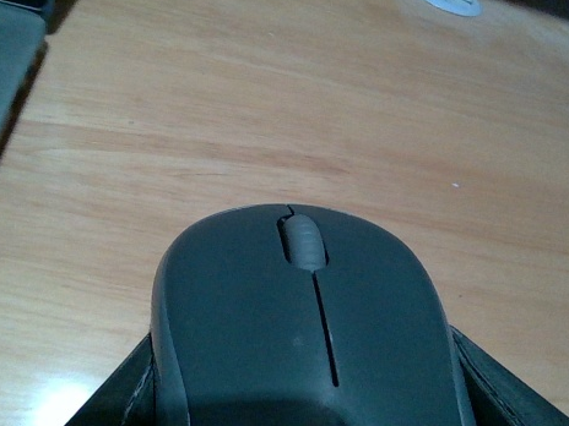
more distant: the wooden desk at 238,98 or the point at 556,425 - The wooden desk at 238,98.
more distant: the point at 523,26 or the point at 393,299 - The point at 523,26.
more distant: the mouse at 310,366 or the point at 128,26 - The point at 128,26.
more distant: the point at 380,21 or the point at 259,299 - The point at 380,21.
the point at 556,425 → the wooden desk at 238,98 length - 18.0 cm.
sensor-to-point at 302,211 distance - 10.8 cm.
